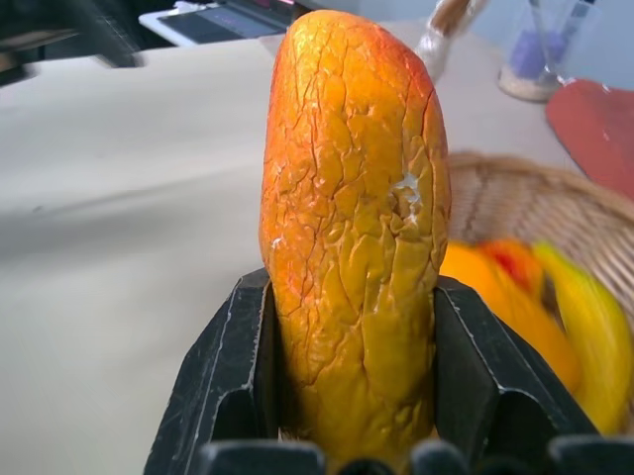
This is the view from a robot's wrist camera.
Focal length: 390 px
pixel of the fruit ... 351,228
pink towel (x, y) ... No pink towel in this image
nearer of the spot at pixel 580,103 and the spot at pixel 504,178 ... The spot at pixel 504,178
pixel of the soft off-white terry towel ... Soft off-white terry towel not visible
